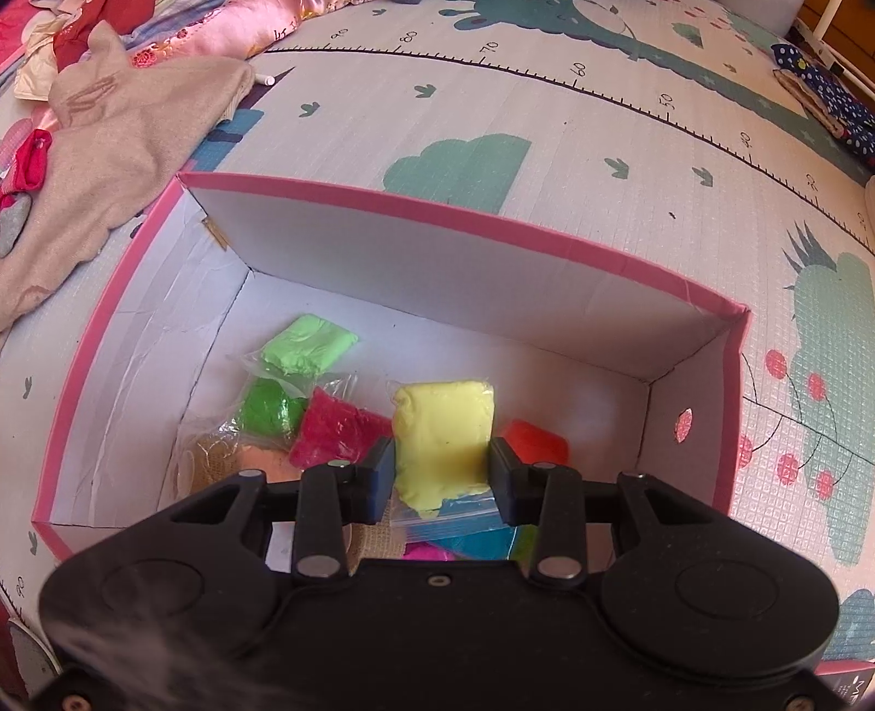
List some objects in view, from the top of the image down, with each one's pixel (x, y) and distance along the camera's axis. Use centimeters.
pink cardboard box: [635, 363]; 20.8 cm
red clay packet: [331, 428]; 20.1 cm
red clay packet: [532, 444]; 19.9 cm

